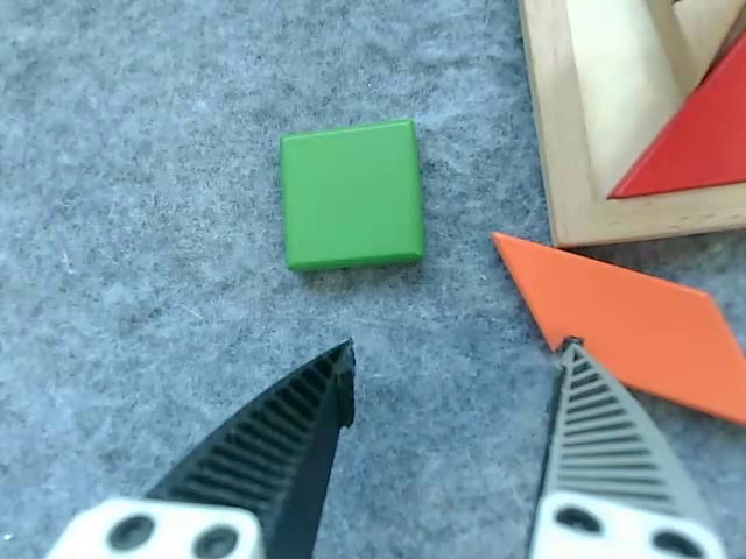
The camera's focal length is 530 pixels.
Operator: If the arm on the image's left takes whichever of the two is further left, which does it take, the orange parallelogram at (630, 325) or the green square at (351, 193)? Answer in JSON.
Robot: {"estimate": "the green square"}
Operator: Hauling the orange parallelogram at (630, 325) over to the green square at (351, 193), which side of the orange parallelogram at (630, 325) is the leading side, right or left? Answer in JSON.
Robot: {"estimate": "left"}
